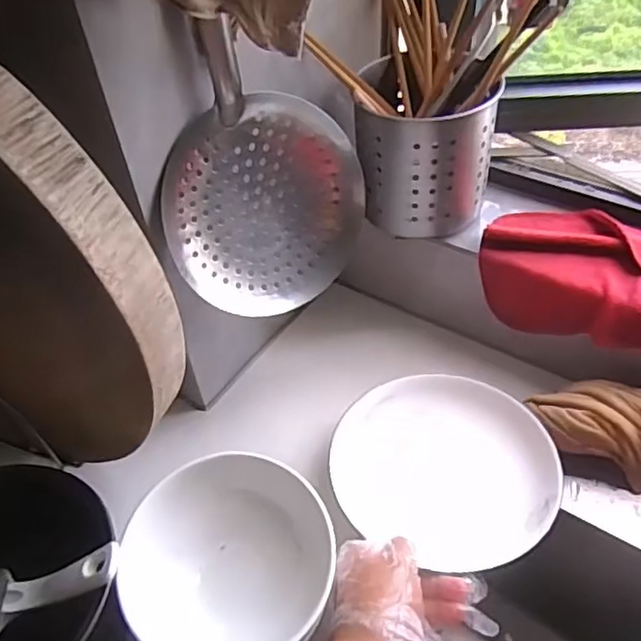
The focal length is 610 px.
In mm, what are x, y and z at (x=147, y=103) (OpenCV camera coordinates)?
(-111, -139, 390)

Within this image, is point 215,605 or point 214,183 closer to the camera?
point 215,605

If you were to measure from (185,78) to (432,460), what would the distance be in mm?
357

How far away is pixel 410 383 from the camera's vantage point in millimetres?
563

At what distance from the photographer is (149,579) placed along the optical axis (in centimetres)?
40.1

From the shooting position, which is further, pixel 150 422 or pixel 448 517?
pixel 448 517

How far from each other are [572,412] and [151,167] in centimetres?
38.5

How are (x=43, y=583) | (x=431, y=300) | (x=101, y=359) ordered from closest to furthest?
1. (x=101, y=359)
2. (x=43, y=583)
3. (x=431, y=300)

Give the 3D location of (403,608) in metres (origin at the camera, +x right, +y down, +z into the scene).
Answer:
(0.051, 0.176, 0.372)

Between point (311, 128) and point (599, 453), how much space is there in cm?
35.3

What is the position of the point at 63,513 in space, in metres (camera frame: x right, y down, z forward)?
(-0.223, 0.168, 0.529)

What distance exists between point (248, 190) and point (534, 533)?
340 millimetres

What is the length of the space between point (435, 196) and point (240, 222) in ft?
0.590

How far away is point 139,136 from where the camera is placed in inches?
15.52

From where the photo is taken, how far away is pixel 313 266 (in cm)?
51.2

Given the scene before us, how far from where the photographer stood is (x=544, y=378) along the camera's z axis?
0.614 metres

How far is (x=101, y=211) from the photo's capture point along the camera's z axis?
0.305 meters

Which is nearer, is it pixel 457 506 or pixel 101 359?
pixel 101 359

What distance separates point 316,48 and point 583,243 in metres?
0.286

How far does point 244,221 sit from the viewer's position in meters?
0.484

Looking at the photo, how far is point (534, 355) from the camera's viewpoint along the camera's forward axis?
60.1 cm

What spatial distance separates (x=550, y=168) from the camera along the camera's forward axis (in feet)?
2.106

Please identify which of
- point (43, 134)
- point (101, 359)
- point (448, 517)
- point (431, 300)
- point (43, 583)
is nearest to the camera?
point (43, 134)
